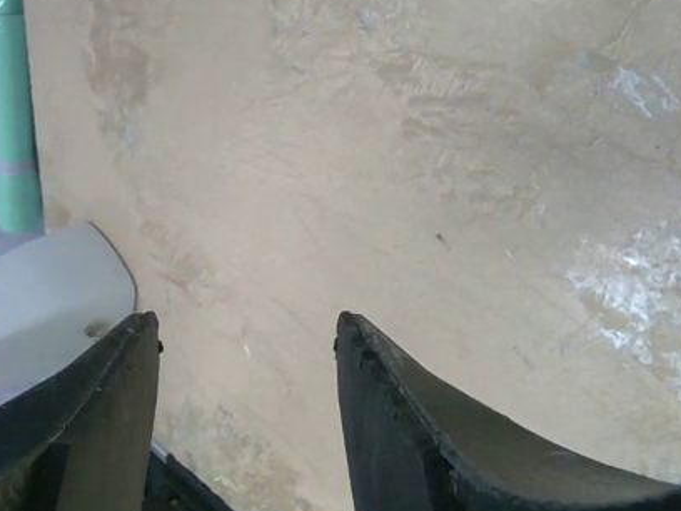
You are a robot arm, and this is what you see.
Measured from the camera, the surface at 97,309 is 527 millimeters away.
Measured from the camera, the surface at 583,269 is 292 millimeters away.
Measured from the camera, the surface at 171,236 is 490 millimeters away.
Measured from the camera, the surface at 561,389 is 314 millimeters away.
Measured from the camera, the surface at 92,35 is 496 millimeters away.
Measured from the camera, the surface at 503,301 is 321 millimeters away.
The range from the camera to the surface at 151,106 is 467 millimeters.
